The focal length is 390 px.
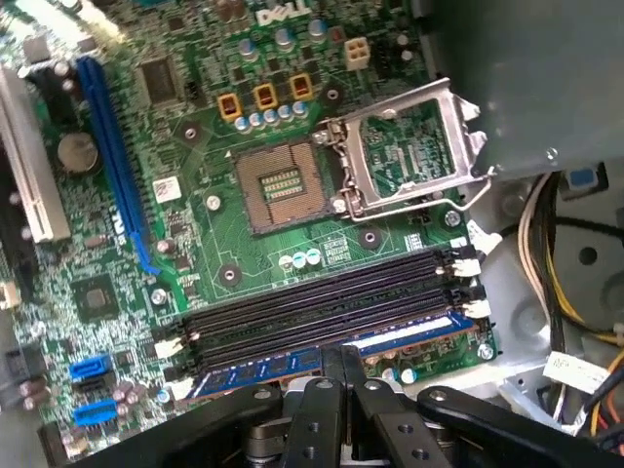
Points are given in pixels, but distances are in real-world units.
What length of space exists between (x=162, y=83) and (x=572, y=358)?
240mm

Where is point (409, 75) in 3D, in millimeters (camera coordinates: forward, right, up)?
(195, 49, 83)

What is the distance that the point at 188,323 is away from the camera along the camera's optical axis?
19.5cm

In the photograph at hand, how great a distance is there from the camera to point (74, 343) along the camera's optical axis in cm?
20.4

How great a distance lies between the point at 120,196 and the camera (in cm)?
19.0

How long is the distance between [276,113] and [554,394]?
0.666 ft

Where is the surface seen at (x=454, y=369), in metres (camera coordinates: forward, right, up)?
(0.204, 0.076, -0.070)

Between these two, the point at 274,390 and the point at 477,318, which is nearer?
the point at 274,390

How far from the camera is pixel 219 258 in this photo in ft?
0.66

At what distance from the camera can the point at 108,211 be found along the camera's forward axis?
7.87 inches

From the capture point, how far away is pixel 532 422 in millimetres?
92

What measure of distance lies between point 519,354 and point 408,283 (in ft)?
0.27

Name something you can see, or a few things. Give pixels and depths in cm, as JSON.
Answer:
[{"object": "CPU socket", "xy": [282, 185], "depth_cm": 19.8}, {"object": "green motherboard", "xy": [223, 244], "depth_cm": 20.1}, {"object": "ram", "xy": [255, 371], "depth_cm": 18.0}]

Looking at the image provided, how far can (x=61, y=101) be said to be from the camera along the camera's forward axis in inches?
7.56

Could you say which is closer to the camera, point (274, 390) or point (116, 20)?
point (274, 390)

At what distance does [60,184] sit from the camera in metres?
0.20

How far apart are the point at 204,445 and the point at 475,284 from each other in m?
0.15
